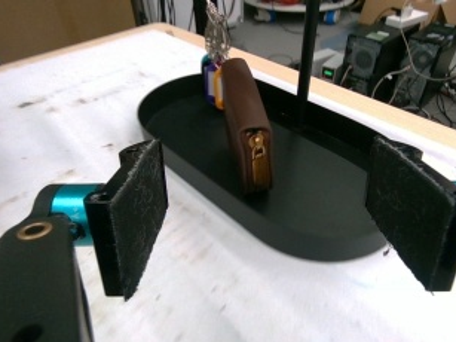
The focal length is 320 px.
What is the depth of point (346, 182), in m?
0.30
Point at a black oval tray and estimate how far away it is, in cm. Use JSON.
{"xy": [309, 219], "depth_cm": 26.3}
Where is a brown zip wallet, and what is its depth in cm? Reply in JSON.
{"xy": [250, 137], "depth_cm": 22.9}
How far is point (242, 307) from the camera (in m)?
0.21
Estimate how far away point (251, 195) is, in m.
0.28
